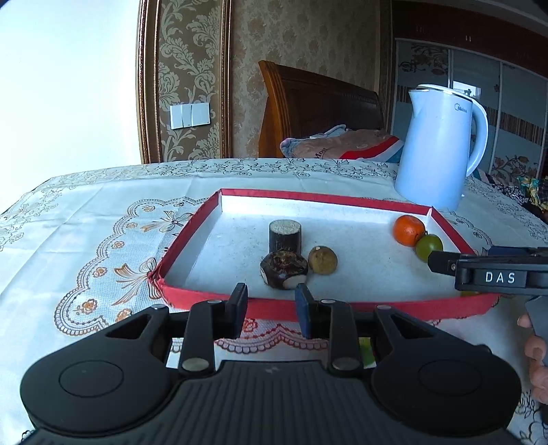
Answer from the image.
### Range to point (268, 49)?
110.0 cm

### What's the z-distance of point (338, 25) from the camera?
148.8 cm

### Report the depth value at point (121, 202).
38.7 cm

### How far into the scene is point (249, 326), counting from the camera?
19.3 cm

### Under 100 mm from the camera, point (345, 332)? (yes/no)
yes

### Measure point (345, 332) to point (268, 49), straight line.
140.5 cm

